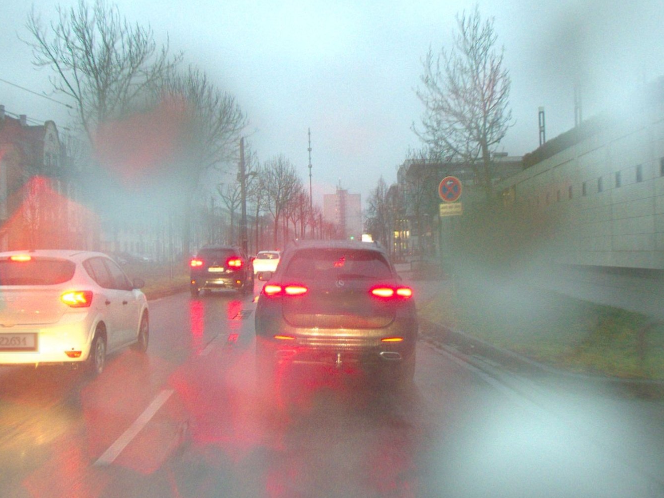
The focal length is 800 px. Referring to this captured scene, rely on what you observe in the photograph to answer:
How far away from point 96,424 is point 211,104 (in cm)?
3053

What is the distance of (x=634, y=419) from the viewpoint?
7.09m

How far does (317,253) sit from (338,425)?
5.55 feet

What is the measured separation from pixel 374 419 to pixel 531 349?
3.13 meters

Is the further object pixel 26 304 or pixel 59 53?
pixel 59 53

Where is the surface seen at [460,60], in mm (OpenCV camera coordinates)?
(3053, -4286, 19083)

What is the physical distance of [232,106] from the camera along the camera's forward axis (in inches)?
1428

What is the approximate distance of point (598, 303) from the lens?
54.4 ft

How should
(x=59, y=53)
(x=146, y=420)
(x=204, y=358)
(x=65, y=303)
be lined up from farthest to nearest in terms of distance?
(x=59, y=53)
(x=65, y=303)
(x=204, y=358)
(x=146, y=420)

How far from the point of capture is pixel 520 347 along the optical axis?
35.3 ft

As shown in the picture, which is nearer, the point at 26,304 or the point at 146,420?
the point at 146,420

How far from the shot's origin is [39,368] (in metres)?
8.47

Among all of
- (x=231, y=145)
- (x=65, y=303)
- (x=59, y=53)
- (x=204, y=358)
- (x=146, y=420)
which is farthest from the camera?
(x=231, y=145)

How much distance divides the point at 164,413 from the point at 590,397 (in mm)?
4254

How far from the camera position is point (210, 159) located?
3747 centimetres

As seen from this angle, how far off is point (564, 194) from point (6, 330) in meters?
35.7

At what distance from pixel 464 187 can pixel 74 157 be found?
121 feet

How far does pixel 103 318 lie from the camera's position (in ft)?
30.5

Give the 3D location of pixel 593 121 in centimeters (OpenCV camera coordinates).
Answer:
(1199, -559, 3681)

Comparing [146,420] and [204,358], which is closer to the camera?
[146,420]

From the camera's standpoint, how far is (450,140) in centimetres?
1945

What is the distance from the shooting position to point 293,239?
28.0 ft

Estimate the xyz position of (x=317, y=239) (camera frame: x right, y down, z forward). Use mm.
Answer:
(-159, -92, 8442)
